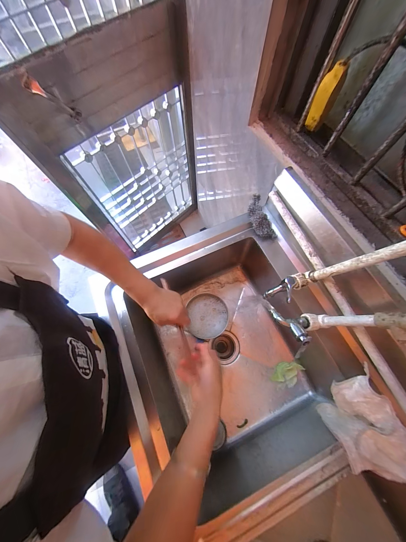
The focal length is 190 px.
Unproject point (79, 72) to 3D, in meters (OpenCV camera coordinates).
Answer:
(-0.360, -0.576, 0.550)

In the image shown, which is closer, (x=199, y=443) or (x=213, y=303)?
(x=199, y=443)

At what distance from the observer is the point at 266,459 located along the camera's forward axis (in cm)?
44.6

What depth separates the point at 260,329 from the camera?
0.693 meters

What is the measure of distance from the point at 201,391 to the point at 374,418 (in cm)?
33.5

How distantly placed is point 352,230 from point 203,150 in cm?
95.5

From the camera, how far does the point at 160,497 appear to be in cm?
25.9

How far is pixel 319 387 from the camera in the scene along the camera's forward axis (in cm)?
59.0

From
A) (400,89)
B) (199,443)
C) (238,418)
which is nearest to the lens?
(199,443)

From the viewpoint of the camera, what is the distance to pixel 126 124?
0.737m

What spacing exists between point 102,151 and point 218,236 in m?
0.601

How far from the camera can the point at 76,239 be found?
34.3 cm

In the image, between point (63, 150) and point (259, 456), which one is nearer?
point (259, 456)

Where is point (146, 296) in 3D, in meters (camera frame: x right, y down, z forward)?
(-0.120, 0.055, 0.401)

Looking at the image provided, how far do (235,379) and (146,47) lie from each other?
1.148 metres

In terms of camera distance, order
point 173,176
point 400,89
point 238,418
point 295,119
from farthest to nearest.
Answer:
point 173,176 > point 238,418 > point 295,119 > point 400,89

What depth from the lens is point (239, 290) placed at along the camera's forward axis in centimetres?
73.3

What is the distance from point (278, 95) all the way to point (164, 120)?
560 millimetres

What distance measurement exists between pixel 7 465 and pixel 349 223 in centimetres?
63.1

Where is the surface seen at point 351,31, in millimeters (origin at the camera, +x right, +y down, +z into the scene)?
(300, -482, 381)

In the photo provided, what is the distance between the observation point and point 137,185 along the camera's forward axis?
0.979 metres

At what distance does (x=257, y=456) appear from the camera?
1.555ft

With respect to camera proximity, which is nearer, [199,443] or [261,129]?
[199,443]
